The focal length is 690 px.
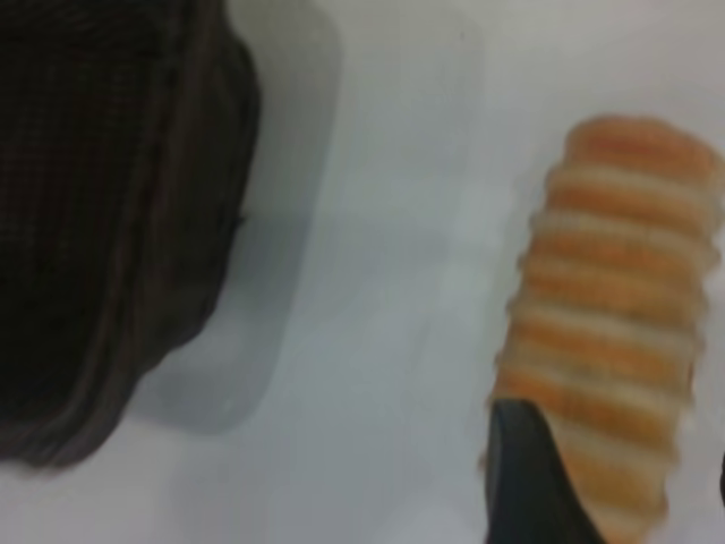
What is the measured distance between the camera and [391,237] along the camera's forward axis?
0.301 meters

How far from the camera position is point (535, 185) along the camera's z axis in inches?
11.16

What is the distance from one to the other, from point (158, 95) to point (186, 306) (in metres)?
0.095

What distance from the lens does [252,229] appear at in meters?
0.325

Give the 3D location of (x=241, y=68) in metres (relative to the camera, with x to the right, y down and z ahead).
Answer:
(-0.050, -0.091, 0.302)

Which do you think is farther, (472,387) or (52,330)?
(52,330)

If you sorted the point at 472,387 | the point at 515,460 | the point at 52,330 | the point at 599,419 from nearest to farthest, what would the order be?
the point at 515,460 → the point at 599,419 → the point at 472,387 → the point at 52,330

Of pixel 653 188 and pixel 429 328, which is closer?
pixel 653 188

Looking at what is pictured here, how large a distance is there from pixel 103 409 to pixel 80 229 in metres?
0.154

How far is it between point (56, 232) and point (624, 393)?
0.281 meters

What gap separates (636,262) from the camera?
0.225m

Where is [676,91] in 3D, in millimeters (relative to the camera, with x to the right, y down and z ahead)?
(125, -73, 271)

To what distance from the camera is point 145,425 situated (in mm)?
328

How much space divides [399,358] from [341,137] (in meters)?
0.105

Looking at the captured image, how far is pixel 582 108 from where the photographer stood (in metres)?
0.282

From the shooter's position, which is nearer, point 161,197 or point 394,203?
point 161,197

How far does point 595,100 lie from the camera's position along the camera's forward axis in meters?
0.281

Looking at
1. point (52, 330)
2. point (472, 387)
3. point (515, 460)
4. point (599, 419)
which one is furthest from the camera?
point (52, 330)

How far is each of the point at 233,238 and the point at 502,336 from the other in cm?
13.3

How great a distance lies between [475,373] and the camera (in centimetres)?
28.0

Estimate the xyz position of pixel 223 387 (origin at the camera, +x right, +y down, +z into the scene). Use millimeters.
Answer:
(-61, 50, 317)

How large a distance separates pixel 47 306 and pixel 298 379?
13.5 cm

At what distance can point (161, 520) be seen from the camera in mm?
318
